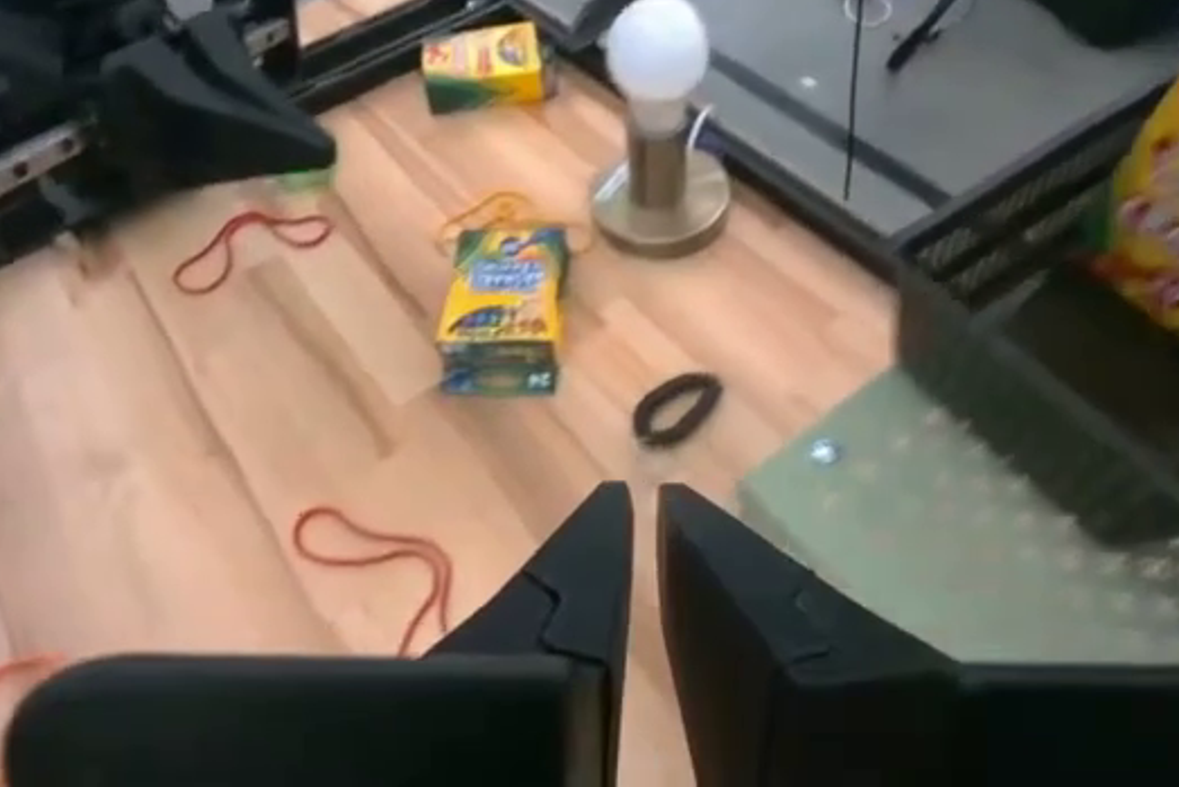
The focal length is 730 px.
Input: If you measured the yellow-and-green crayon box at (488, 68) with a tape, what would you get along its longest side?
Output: 99mm.
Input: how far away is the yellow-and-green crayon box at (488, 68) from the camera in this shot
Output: 591mm.
